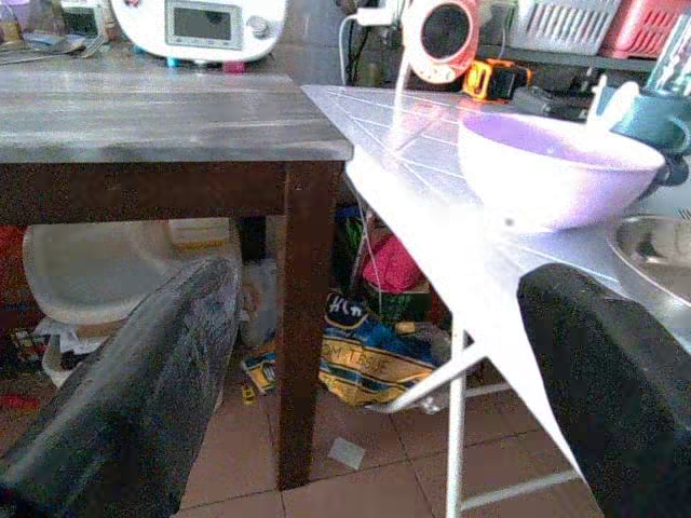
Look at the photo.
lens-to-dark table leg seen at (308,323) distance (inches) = 23.7
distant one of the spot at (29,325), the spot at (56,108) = spot at (29,325)
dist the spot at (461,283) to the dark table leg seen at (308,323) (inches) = 13.8
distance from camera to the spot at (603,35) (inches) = 33.4
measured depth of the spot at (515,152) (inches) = 10.9
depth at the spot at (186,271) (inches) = 3.5
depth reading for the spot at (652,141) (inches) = 13.8
